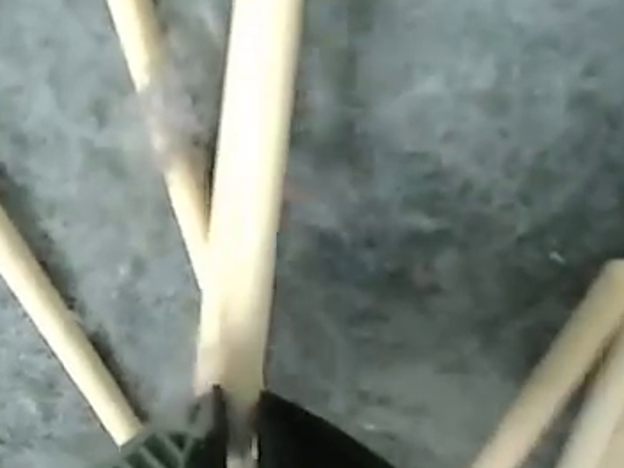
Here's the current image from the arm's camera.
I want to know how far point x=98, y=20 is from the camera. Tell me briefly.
The camera sees point x=98, y=20 at a depth of 10.8 cm.
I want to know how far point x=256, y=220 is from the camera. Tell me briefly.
The camera sees point x=256, y=220 at a depth of 11.3 cm.
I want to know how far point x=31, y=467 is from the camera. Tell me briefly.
The camera sees point x=31, y=467 at a depth of 15.4 cm.
